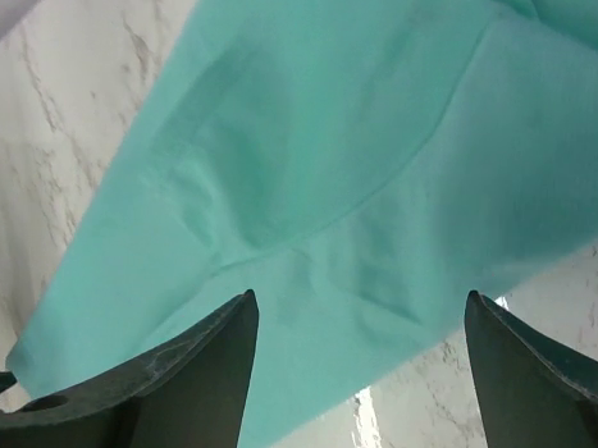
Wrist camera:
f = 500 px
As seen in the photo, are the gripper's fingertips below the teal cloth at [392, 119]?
yes
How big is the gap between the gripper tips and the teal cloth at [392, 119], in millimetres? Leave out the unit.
95
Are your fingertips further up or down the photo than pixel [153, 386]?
up
